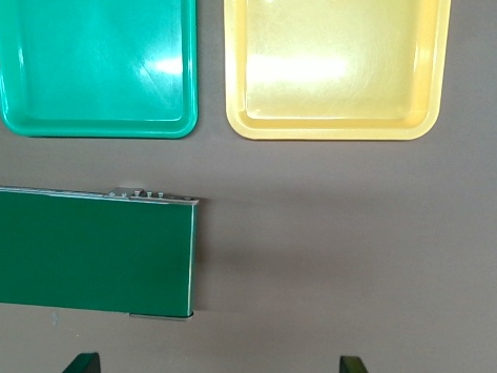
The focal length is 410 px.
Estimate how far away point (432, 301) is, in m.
0.58
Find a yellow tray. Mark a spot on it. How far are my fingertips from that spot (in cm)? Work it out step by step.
Where the fingertips would meet: at (223, 366), depth: about 16.4 cm
Yellow tray: at (335, 48), depth: about 51.0 cm
Forward = object depth - fingertip depth = 51.0 - 16.4 = 34.6 cm
Right of the fingertips: about 11.8 cm
Down from the fingertips: about -27.3 cm
Distance = sqrt(forward^2 + right^2 + down^2) = sqrt(34.6^2 + 11.8^2 + (-27.3)^2) = 45.6 cm
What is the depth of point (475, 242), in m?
0.56
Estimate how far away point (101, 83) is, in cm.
52.7
